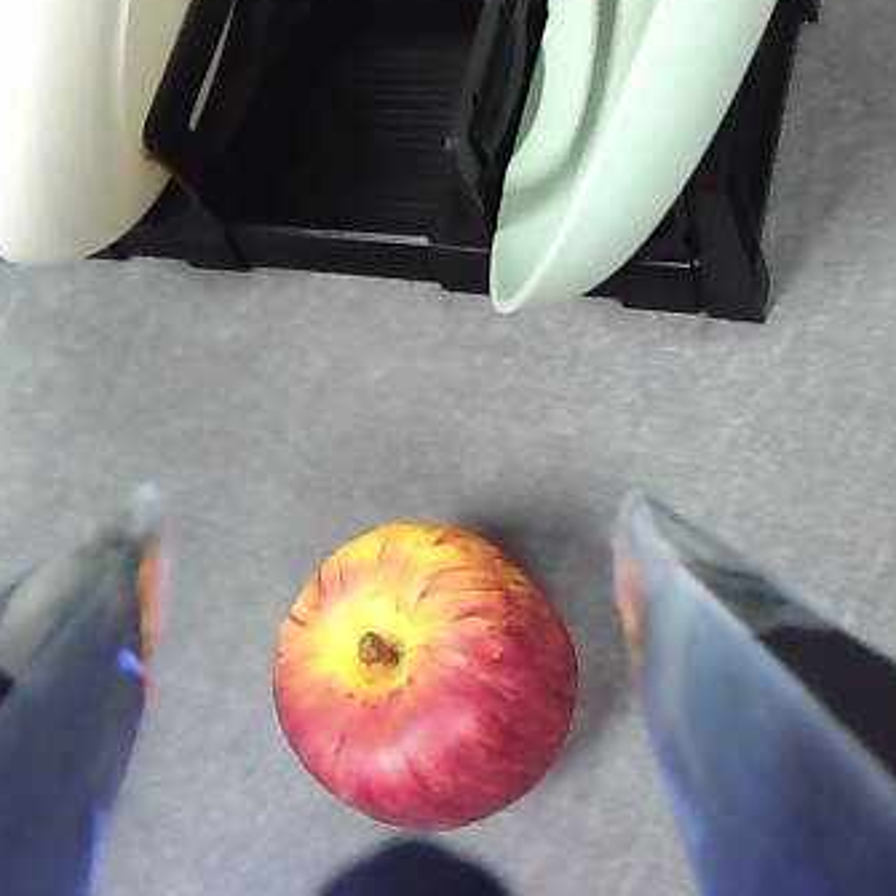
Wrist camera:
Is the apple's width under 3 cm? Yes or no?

No.

